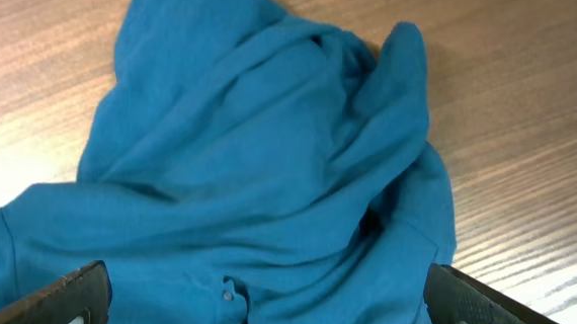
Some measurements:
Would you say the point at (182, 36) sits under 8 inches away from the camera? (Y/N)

N.

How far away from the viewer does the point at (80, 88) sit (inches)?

15.0 inches.

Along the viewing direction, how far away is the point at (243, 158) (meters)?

0.320 meters.

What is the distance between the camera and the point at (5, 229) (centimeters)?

31.7 centimeters.

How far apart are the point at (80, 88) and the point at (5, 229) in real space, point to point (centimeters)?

17.2 centimeters.

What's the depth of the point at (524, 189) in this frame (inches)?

13.5 inches.

